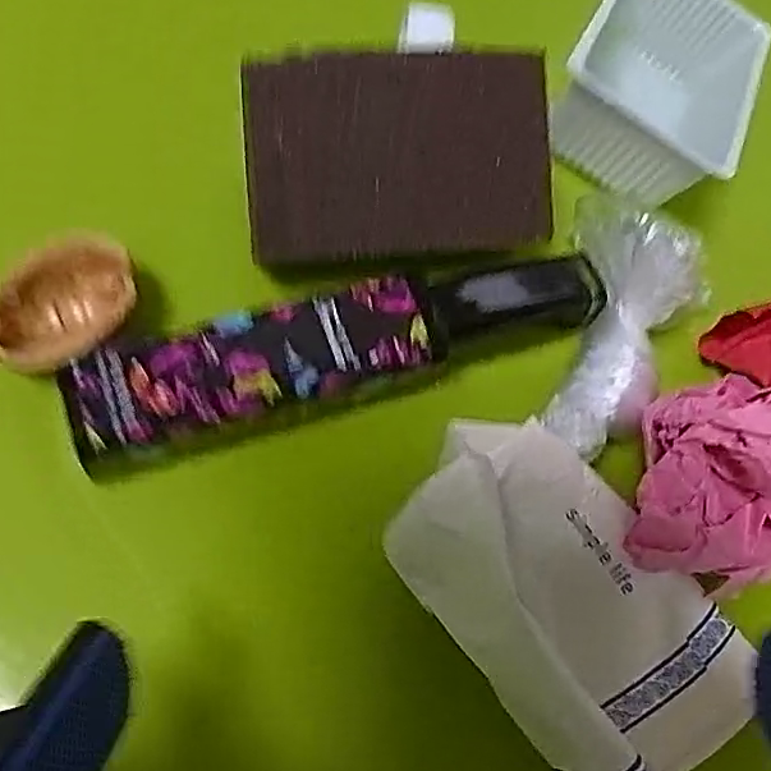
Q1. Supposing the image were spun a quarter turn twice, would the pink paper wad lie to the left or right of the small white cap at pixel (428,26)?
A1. left

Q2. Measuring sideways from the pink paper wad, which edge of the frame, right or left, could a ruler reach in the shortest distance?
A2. right

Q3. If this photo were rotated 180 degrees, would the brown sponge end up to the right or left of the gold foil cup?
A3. left

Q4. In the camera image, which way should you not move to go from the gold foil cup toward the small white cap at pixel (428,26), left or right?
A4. left

